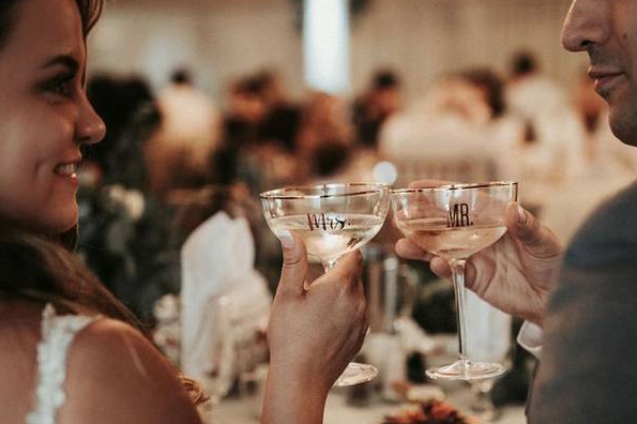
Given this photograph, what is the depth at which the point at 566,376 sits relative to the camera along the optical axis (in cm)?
79

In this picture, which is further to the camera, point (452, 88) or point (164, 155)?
point (452, 88)

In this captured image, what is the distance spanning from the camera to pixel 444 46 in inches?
454

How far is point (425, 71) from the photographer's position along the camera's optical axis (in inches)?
458

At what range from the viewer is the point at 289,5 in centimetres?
1070

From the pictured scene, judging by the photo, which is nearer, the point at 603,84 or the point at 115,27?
the point at 603,84

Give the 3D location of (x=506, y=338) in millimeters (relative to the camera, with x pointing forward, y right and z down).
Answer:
(1859, 450, 303)

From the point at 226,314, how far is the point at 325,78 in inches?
333

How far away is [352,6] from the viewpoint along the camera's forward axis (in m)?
9.20

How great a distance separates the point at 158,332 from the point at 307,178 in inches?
136

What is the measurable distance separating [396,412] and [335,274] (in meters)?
0.64

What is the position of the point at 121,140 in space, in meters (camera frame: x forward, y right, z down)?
(2.63, -0.65, -0.23)

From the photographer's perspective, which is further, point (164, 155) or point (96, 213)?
point (164, 155)

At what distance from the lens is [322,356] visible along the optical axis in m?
1.18

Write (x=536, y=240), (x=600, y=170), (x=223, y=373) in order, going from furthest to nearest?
(x=600, y=170) → (x=223, y=373) → (x=536, y=240)

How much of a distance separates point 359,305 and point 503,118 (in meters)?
6.21

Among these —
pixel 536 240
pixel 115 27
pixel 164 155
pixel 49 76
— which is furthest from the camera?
pixel 115 27

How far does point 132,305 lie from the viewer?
2.19 metres

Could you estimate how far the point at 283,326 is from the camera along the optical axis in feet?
3.93

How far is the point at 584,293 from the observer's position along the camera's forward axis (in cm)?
80

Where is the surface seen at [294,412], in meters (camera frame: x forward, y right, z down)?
(1.13, -0.03, 0.29)

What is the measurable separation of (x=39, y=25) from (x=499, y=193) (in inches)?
27.8

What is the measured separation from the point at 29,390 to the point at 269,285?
167cm
